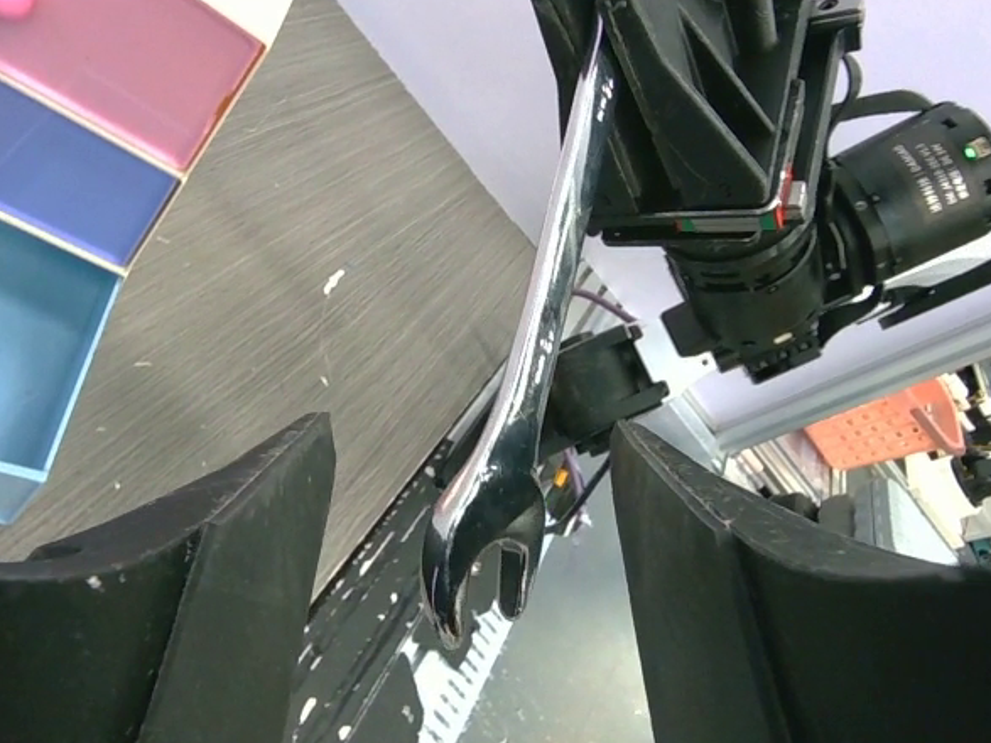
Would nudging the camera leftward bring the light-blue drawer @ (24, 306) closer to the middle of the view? yes
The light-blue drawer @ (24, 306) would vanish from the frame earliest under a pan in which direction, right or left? right
